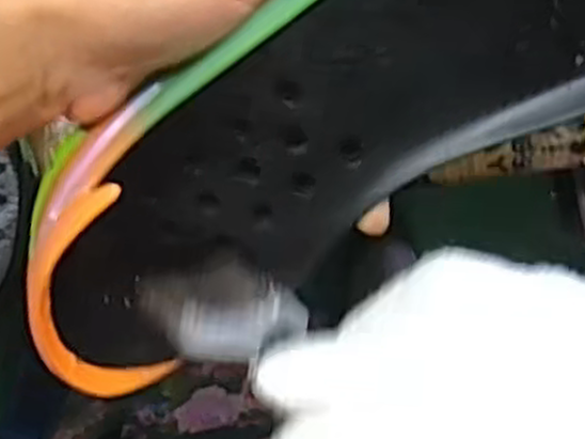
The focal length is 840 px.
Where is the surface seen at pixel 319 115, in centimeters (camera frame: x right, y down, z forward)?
(0.9, -3.3, 26.6)

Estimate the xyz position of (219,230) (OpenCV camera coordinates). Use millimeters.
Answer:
(-25, 3, 295)

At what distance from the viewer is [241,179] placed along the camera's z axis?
0.28 m

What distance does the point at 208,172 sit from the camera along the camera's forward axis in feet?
0.92

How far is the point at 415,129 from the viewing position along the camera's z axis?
27.5 centimetres

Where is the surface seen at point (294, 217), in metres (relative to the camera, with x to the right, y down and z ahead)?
(0.001, -0.001, 0.292)

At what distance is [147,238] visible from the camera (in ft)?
0.96

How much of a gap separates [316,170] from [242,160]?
0.03 m

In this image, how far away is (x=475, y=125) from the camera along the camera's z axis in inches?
10.71

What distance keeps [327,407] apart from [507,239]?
1.18 m

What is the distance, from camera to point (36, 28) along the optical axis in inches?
9.38

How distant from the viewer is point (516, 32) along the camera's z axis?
0.26 meters

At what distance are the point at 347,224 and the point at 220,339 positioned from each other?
0.06 m

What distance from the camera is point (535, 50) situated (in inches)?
10.36

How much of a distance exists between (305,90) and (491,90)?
0.203 feet

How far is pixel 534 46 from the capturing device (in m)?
0.26
